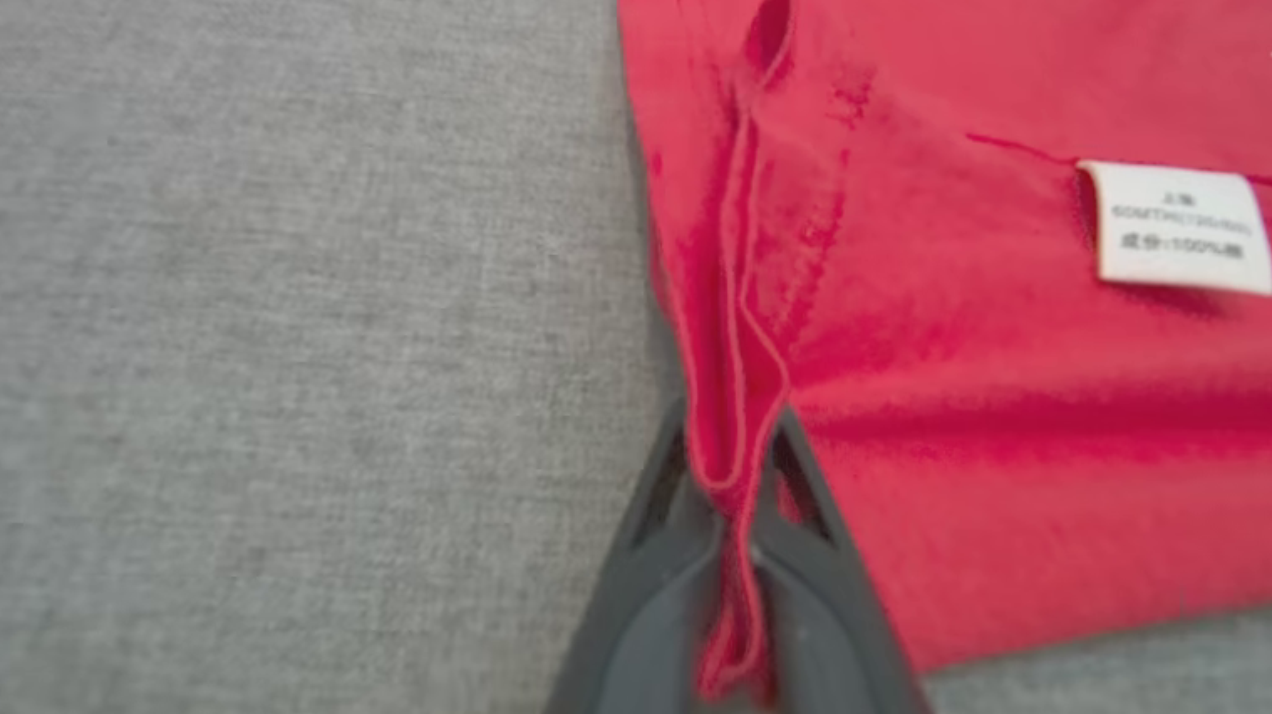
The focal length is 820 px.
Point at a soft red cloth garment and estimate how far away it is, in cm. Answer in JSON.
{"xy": [941, 14], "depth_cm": 17.9}
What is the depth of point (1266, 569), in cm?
11.6
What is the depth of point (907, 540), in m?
0.109
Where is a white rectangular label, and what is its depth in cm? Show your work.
Location: (1178, 215)
Opposite edges: (1100, 221), (1266, 234)
Span in pixels = √((1266 − 1100)² + (234 − 221)²) = 167 px
Actual span ≈ 2.8 cm
Depth = focal length × actual span / span in pixels = 820 × 2.8 / 167 = 13.7 cm
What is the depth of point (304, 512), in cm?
10.2
